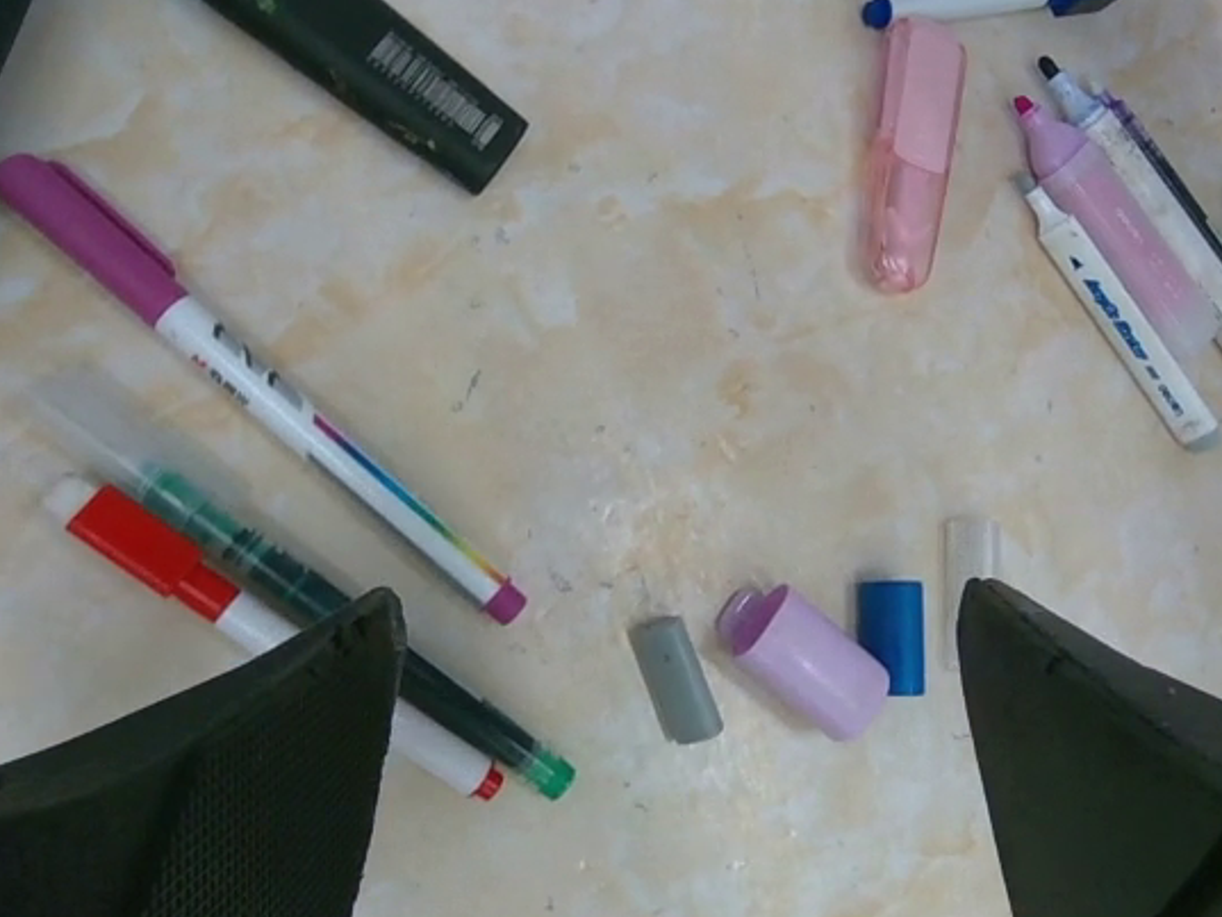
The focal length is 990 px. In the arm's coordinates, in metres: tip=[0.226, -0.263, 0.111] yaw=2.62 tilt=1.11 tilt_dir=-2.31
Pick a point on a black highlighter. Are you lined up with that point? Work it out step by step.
Black highlighter: pixel (358, 44)
Going straight down, the gripper lands at: (525, 630)
Offset right in the image ≈ -0.050 m
Offset up in the image ≈ 0.131 m
Image right, in the arm's axes = (cos(yaw), sin(yaw)) = (cos(2.62), sin(2.62)) = (-0.867, 0.498)
Image up, in the arm's axes = (-sin(yaw), cos(yaw)) = (-0.498, -0.867)
Move = offset right × image right + offset up × image up = -0.050 × (-0.867, 0.498) + 0.131 × (-0.498, -0.867) = (-0.022, -0.138) m
New position = tip + move = (0.226, -0.263) + (-0.022, -0.138) = (0.204, -0.401) m
Distance to move = √((-0.022)² + (-0.138)²) = 0.140 m
Lined up (within 0.02 m)? 0.140 ≥ 0.02, so no
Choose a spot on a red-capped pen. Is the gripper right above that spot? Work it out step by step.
Red-capped pen: pixel (194, 583)
Going straight down, the gripper lands at: (525, 630)
Offset right in the image ≈ -0.073 m
Offset up in the image ≈ 0.008 m
Image right, in the arm's axes = (cos(yaw), sin(yaw)) = (cos(2.62), sin(2.62)) = (-0.867, 0.498)
Image up, in the arm's axes = (-sin(yaw), cos(yaw)) = (-0.498, -0.867)
Move = offset right × image right + offset up × image up = -0.073 × (-0.867, 0.498) + 0.008 × (-0.498, -0.867) = (0.059, -0.043) m
New position = tip + move = (0.226, -0.263) + (0.059, -0.043) = (0.285, -0.306) m
Distance to move = √(0.059² + (-0.043)²) = 0.073 m
Lined up (within 0.02 m)? 0.073 ≥ 0.02, so no
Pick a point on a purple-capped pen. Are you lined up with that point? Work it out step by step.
Purple-capped pen: pixel (253, 385)
Going straight down, the gripper lands at: (525, 630)
Offset right in the image ≈ -0.065 m
Offset up in the image ≈ 0.050 m
Image right, in the arm's axes = (cos(yaw), sin(yaw)) = (cos(2.62), sin(2.62)) = (-0.867, 0.498)
Image up, in the arm's axes = (-sin(yaw), cos(yaw)) = (-0.498, -0.867)
Move = offset right × image right + offset up × image up = -0.065 × (-0.867, 0.498) + 0.050 × (-0.498, -0.867) = (0.031, -0.076) m
New position = tip + move = (0.226, -0.263) + (0.031, -0.076) = (0.257, -0.339) m
Distance to move = √(0.031² + (-0.076)²) = 0.082 m
Lined up (within 0.02 m)? 0.082 ≥ 0.02, so no
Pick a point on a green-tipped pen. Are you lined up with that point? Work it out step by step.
Green-tipped pen: pixel (465, 713)
Going straight down, the gripper lands at: (525, 630)
Offset right in the image ≈ -0.015 m
Offset up in the image ≈ -0.019 m
Image right, in the arm's axes = (cos(yaw), sin(yaw)) = (cos(2.62), sin(2.62)) = (-0.867, 0.498)
Image up, in the arm's axes = (-sin(yaw), cos(yaw)) = (-0.498, -0.867)
Move = offset right × image right + offset up × image up = -0.015 × (-0.867, 0.498) + (-0.019) × (-0.498, -0.867) = (0.022, 0.009) m
New position = tip + move = (0.226, -0.263) + (0.022, 0.009) = (0.248, -0.254) m
Distance to move = √(0.022² + 0.009²) = 0.024 m
Lined up (within 0.02 m)? 0.024 ≥ 0.02, so no
